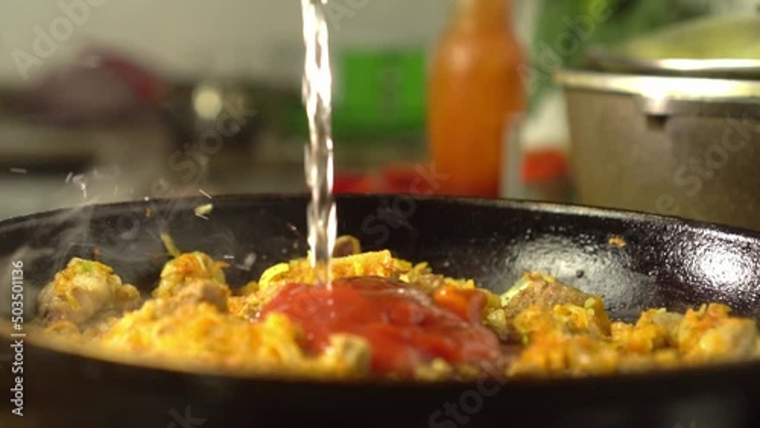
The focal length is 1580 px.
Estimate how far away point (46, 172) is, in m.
1.197
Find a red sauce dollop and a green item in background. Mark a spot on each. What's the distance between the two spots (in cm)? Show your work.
Red sauce dollop: pixel (392, 322), depth ~ 53.6 cm
Green item in background: pixel (377, 94), depth ~ 138.2 cm
Offset across the image ~ 14.2 cm
Depth offset = 138.2 - 53.6 = 84.6 cm
Distance = sqrt(offset across the image**2 + depth offset**2) = sqrt(14.2**2 + 84.6**2) = 85.8 cm
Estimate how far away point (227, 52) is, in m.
1.407
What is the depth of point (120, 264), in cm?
62.1
